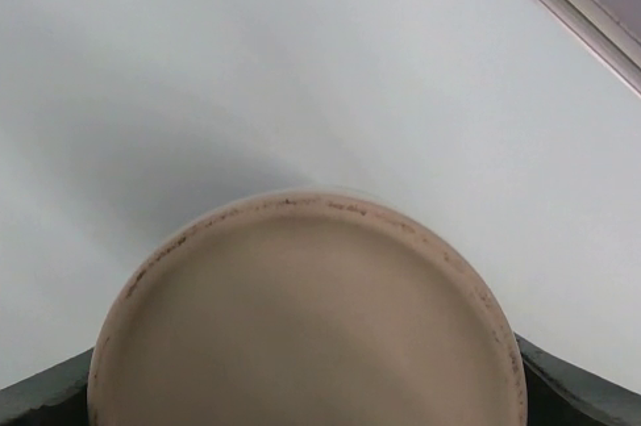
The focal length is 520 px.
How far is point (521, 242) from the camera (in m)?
0.288
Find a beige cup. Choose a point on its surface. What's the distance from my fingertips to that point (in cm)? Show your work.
Where the fingertips would meet: at (318, 324), depth ≈ 14.9 cm
Beige cup: at (307, 380), depth ≈ 8.6 cm
Ahead = object depth - fingertip depth = 8.6 - 14.9 = -6.3 cm
Right of the fingertips ≈ -0.1 cm
Down from the fingertips ≈ 0.2 cm
Total distance = √(ahead² + right² + down²) = √((-6.3)² + (-0.1)² + 0.2²) = 6.3 cm
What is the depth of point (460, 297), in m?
0.083
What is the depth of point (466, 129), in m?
0.281
